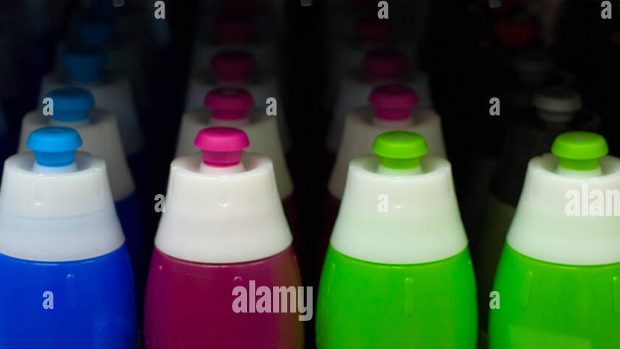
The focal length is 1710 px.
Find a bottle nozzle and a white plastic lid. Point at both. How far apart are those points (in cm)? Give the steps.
Bottle nozzle: at (400, 149), depth ≈ 73.0 cm
White plastic lid: at (577, 226), depth ≈ 72.8 cm
Offset in the image plane ≈ 8.2 cm
Depth offset = 73.0 - 72.8 = 0.2 cm
Total distance = sqrt(offset in the image plane^2 + depth offset^2) = sqrt(8.2^2 + 0.2^2) = 8.2 cm
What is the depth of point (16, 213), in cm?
73.2
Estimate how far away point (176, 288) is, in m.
0.738
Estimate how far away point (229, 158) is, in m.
0.736
